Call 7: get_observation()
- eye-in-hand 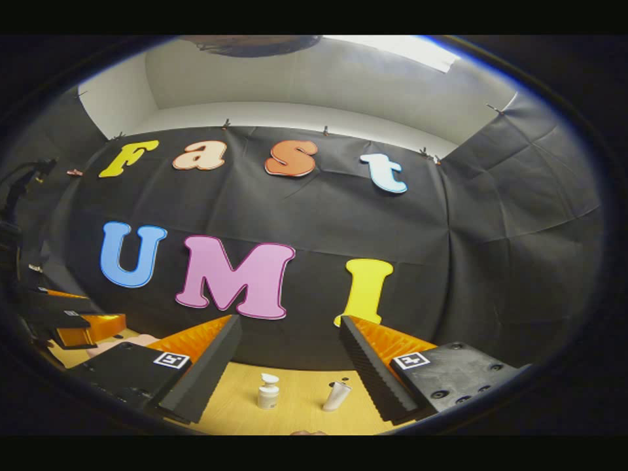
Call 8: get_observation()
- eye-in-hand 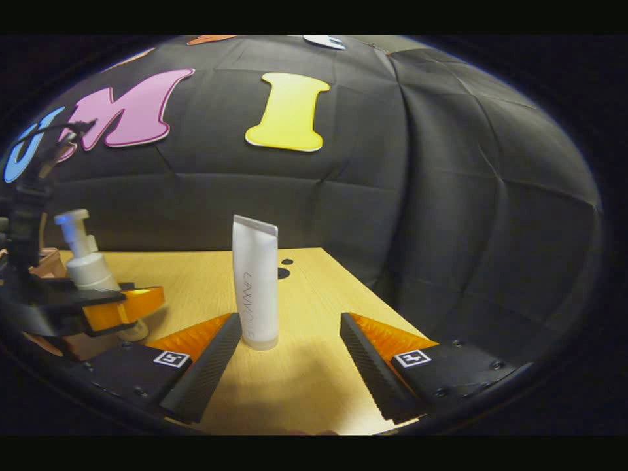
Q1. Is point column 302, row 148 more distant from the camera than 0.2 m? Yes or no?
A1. yes

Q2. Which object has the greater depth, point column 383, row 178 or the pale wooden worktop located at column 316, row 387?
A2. point column 383, row 178

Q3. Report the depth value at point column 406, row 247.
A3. 0.652 m

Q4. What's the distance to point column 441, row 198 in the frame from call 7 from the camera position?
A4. 0.787 m

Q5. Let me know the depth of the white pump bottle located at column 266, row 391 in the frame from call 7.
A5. 0.280 m

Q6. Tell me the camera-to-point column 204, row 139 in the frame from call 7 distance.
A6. 0.674 m

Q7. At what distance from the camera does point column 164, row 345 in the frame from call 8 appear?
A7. 0.066 m

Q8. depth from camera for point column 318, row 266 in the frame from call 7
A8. 0.624 m

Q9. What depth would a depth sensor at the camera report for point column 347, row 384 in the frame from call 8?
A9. 0.152 m

